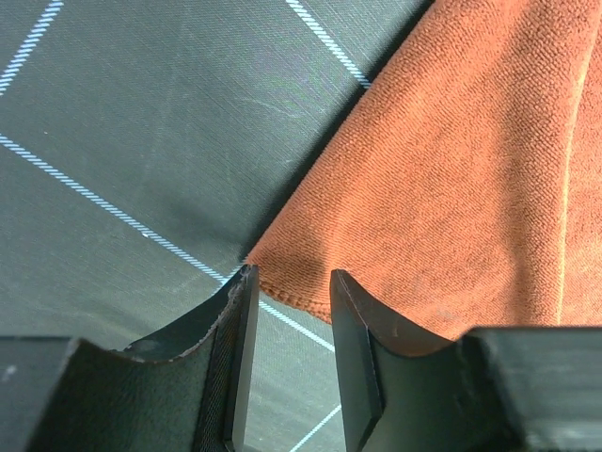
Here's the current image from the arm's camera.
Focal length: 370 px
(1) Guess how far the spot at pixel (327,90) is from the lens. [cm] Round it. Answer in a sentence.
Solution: The z-distance from the camera to the spot at pixel (327,90) is 15 centimeters.
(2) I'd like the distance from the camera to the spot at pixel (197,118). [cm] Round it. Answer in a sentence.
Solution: The distance from the camera to the spot at pixel (197,118) is 14 centimeters.
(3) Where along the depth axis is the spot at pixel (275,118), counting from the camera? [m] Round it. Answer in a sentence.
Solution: Seen from the camera, the spot at pixel (275,118) lies at a depth of 0.15 meters.
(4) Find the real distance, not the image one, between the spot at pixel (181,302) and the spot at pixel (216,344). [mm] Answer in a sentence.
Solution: The actual distance between the spot at pixel (181,302) and the spot at pixel (216,344) is close to 105 millimeters.
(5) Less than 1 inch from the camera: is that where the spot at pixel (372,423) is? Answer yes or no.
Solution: No.
